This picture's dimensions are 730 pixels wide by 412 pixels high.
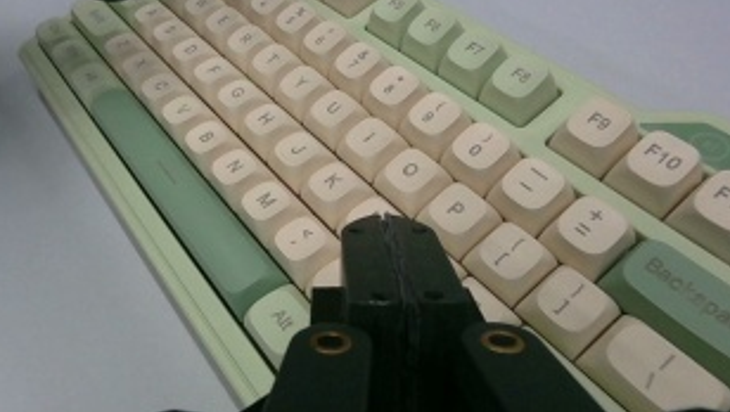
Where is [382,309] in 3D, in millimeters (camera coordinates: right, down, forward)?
(3, 15, 76)

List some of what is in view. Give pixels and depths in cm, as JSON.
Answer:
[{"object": "Backspace key", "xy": [695, 297], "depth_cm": 11.9}, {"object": "green space bar", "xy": [162, 174], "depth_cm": 17.0}]

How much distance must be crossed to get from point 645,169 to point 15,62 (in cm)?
30.1

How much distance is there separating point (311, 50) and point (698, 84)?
146 millimetres

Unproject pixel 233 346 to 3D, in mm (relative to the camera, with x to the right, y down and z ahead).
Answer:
(-36, 38, 136)

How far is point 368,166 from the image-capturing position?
0.161 metres

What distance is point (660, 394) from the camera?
11.1 centimetres

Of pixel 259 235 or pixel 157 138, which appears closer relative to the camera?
pixel 259 235

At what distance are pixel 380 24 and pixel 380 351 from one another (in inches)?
5.76

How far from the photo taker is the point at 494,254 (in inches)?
5.35

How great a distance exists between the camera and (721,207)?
0.421ft

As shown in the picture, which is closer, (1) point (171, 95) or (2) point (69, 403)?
(2) point (69, 403)

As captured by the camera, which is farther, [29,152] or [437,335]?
[29,152]

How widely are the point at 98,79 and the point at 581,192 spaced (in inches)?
7.25

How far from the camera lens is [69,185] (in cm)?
21.1

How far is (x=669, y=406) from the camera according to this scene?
0.359 feet

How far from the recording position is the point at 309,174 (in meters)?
0.162

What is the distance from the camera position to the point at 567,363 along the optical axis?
0.122 meters
